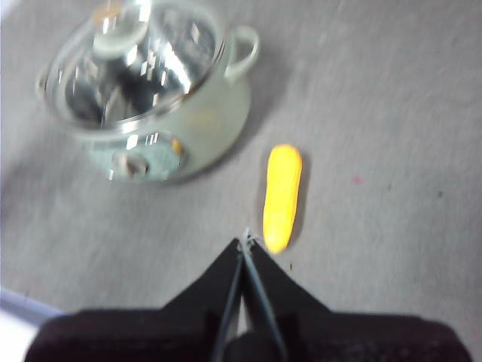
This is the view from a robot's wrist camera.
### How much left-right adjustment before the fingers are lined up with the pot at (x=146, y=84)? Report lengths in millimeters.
I'd say 144 mm to the left.

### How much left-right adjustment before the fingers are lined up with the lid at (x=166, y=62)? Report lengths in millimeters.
I'd say 111 mm to the left.

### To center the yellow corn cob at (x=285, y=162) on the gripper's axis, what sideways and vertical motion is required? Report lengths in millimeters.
It's 47 mm to the right and 56 mm down in the gripper's frame.

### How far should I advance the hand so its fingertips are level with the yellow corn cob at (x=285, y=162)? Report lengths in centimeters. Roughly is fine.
It's 27 cm.

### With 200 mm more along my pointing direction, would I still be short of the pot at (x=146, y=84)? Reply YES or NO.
YES.

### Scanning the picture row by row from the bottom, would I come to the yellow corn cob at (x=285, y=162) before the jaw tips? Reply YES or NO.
NO.

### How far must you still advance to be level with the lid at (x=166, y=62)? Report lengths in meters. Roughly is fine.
About 0.39 m, forward only.

